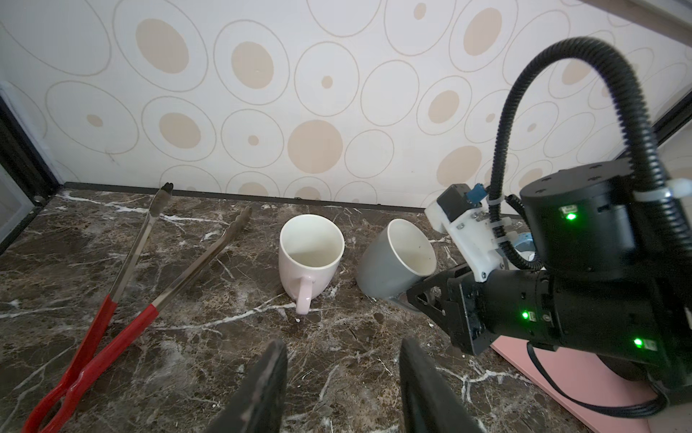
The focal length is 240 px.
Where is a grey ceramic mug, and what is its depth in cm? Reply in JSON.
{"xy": [397, 260], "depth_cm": 29.0}
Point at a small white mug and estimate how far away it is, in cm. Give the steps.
Pixel: (311, 238)
Endpoints: (289, 295), (322, 217)
Size in the image = √((322 − 289)² + (295 − 217)²) = 85 px
Actual size ≈ 10.7 cm
Depth = focal length × actual size / size in the image = 240 × 10.7 / 85 = 30.2 cm
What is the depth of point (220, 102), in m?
0.378
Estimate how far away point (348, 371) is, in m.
0.307
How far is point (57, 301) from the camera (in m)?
0.280
